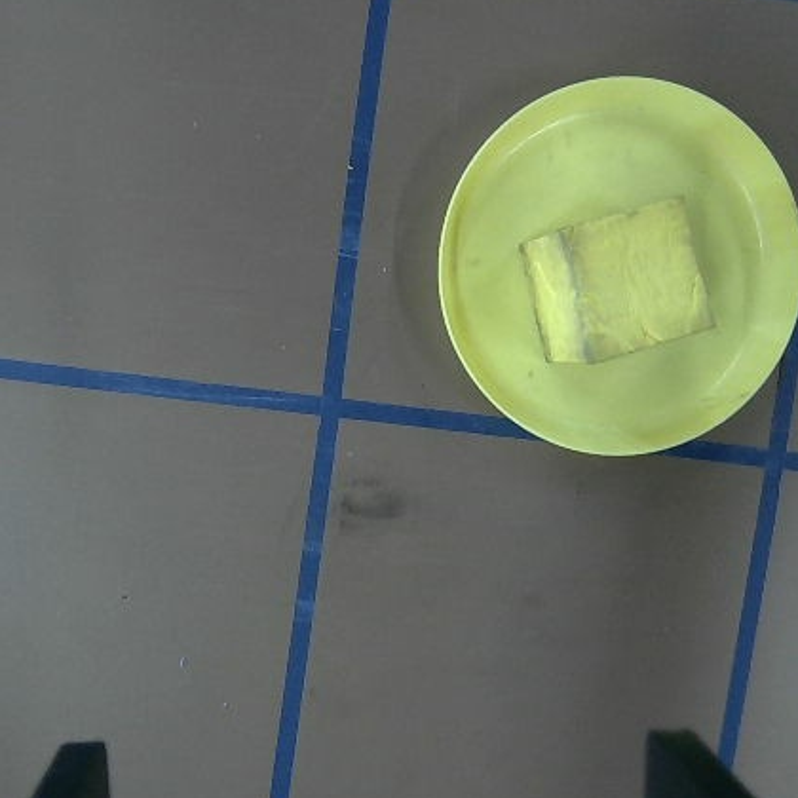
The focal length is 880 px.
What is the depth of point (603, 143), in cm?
43.8
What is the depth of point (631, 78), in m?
0.42
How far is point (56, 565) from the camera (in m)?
0.45
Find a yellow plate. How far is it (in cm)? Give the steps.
Location: (607, 145)
Edge pixels: (621, 78), (621, 453)
Span in pixels = 453 - 78 = 375 px
Actual span ~ 18.2 cm
Depth = focal length * actual span / span in pixels = 880 * 18.2 / 375 = 42.7 cm
